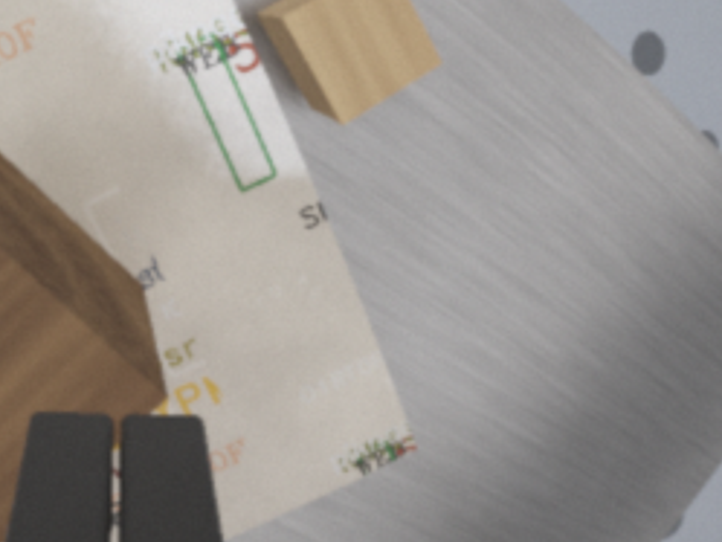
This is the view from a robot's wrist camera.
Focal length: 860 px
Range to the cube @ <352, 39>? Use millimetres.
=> 182 mm
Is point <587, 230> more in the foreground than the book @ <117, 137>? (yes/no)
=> no
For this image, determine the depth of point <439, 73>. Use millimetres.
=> 219 mm
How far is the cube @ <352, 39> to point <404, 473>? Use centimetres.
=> 13.4 cm
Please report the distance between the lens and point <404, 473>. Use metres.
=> 0.256 m
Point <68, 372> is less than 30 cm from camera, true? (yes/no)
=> yes
